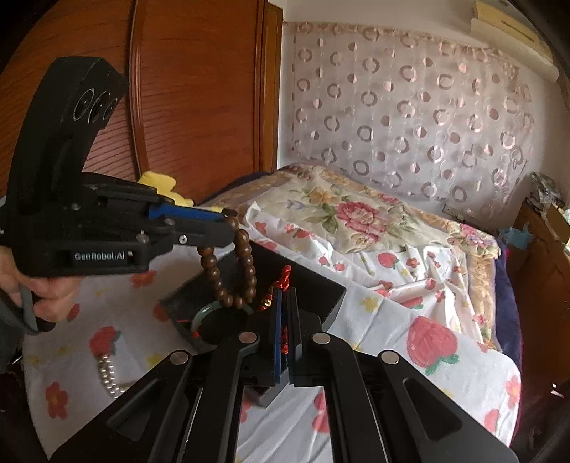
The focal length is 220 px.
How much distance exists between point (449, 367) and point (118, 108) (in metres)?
1.074

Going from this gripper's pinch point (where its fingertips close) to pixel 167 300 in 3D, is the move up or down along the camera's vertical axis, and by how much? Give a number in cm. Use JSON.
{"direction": "down", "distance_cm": 2.0}

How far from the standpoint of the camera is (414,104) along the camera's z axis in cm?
126.4

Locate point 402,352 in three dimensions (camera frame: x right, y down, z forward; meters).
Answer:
(0.130, 0.122, 0.192)

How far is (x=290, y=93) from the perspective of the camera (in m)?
1.801

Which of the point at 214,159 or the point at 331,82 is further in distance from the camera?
the point at 331,82

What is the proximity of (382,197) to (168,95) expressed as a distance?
118.0 centimetres

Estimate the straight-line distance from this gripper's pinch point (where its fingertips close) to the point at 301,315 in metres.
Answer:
0.034

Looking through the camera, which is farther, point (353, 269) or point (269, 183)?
point (269, 183)

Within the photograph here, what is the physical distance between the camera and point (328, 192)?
1.104 meters

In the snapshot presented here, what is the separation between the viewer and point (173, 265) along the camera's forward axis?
0.296 metres

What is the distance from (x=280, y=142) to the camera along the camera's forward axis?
2148 millimetres

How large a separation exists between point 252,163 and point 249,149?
9.2 cm

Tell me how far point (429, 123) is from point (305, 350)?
1.913 m

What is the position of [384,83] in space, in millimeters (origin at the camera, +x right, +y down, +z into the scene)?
(818, -1269, 1304)

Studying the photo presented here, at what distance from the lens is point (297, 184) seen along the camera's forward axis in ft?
3.686

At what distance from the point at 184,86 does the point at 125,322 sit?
910mm

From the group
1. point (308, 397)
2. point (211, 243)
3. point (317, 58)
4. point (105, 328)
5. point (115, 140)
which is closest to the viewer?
point (211, 243)

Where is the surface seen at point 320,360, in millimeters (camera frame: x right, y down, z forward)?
(13, 44, 71)

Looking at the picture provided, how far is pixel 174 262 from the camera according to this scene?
30.0 centimetres

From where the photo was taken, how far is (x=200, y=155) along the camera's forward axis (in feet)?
3.033

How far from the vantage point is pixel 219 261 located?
22.7cm

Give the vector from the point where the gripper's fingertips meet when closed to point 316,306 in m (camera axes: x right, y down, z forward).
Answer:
(0.032, 0.031, 0.086)

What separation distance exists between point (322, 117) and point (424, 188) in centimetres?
111.7

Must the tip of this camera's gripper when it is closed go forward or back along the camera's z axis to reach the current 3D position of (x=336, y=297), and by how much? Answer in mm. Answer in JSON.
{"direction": "forward", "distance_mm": 72}

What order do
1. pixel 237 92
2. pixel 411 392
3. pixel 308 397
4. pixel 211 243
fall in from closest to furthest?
1. pixel 411 392
2. pixel 211 243
3. pixel 308 397
4. pixel 237 92

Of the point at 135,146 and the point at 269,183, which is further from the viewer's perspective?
the point at 269,183
